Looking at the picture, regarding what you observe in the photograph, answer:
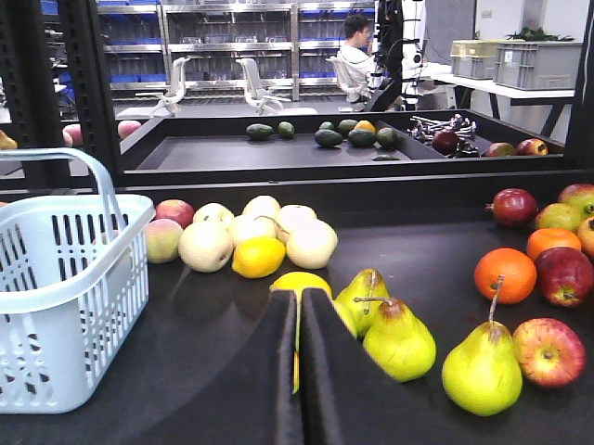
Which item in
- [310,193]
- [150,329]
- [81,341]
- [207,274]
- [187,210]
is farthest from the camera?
[310,193]

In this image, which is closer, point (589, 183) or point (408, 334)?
point (408, 334)

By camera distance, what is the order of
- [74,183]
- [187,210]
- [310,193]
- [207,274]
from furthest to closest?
[74,183] > [310,193] > [187,210] > [207,274]

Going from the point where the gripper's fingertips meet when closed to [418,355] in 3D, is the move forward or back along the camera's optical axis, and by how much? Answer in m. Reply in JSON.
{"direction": "forward", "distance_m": 0.355}

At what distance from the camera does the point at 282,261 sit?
0.765 m

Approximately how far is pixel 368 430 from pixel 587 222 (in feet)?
2.735

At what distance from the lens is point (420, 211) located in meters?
0.974

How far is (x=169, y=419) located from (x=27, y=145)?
103.3 cm

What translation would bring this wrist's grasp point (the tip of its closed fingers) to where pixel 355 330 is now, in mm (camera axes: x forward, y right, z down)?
(397, 67, 107)

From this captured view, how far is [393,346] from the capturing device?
18.79 inches

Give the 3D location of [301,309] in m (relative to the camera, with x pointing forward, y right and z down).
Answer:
(0.107, 0.001, 0.023)

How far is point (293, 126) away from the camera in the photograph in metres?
1.719

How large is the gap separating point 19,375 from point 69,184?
0.670m

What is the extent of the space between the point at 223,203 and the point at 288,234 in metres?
0.234

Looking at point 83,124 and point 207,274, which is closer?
point 207,274

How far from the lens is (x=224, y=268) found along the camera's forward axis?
2.496 feet

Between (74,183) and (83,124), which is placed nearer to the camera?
(83,124)

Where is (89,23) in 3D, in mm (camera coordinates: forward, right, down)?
(880, -392, -355)

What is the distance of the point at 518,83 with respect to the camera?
225.8 cm

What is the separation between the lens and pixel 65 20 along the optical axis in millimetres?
855

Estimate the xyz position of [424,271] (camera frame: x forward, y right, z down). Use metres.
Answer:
(0.731, 0.205, 0.099)

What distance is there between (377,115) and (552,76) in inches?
40.56

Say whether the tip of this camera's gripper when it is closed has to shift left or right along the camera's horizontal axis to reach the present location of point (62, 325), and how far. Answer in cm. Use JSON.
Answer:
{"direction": "left", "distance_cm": 21.4}

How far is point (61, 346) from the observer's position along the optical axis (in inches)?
16.94

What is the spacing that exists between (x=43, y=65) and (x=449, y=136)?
3.475ft

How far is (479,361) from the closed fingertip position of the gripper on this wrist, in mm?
380

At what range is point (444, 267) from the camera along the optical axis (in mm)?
742
